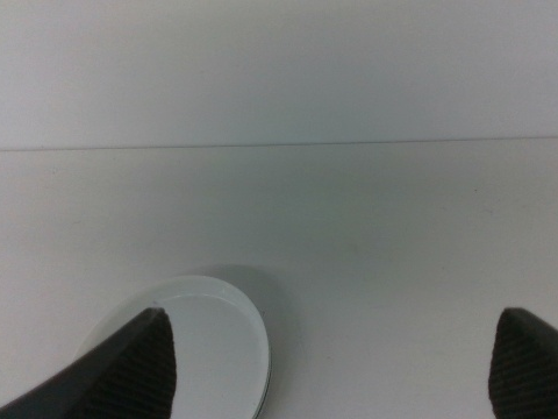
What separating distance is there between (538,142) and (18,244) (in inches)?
23.27

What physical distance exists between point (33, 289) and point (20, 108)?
0.280m

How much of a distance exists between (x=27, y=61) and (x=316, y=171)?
371 mm

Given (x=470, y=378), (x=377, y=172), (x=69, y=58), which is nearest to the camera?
(x=470, y=378)

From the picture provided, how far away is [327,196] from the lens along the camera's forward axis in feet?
1.918

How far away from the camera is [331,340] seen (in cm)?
47.3

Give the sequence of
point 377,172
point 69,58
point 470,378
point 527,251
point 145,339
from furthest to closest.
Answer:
point 69,58 > point 377,172 > point 527,251 > point 470,378 > point 145,339

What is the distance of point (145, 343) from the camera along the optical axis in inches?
4.03

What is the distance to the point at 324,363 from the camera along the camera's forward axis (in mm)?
460

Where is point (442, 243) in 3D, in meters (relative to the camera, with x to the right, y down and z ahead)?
(0.159, 0.033, 0.504)

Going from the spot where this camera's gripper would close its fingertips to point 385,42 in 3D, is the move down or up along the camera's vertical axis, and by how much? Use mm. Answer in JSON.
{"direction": "up", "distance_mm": 192}

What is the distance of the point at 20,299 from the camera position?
0.572 metres

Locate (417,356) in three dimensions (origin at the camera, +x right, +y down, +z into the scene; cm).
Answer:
(11.7, 12.4, 44.0)

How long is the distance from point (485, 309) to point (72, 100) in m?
0.550

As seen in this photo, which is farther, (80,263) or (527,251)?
(80,263)

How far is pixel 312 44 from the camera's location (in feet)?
1.722

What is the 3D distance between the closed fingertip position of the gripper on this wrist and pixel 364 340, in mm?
362

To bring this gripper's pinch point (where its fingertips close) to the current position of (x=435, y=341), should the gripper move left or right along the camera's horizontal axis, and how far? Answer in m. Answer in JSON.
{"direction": "right", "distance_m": 0.121}

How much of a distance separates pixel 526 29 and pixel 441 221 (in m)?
0.191

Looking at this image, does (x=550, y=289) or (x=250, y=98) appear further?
(x=250, y=98)

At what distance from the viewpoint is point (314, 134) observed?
633 millimetres

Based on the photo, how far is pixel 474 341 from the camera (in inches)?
17.06

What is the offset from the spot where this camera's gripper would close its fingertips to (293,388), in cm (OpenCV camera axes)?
(0.0, 12.2, 33.5)

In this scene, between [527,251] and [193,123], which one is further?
[193,123]

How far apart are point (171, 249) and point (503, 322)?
1.631 ft

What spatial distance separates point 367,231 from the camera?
0.539m

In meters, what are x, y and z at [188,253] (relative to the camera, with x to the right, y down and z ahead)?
(-0.098, 0.048, 0.580)
